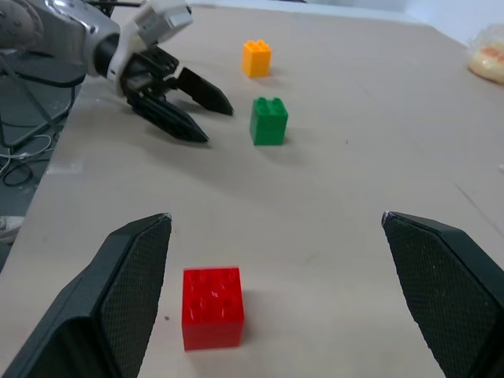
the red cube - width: 1.2 inches
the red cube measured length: 1.7 inches
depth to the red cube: 6.2 inches
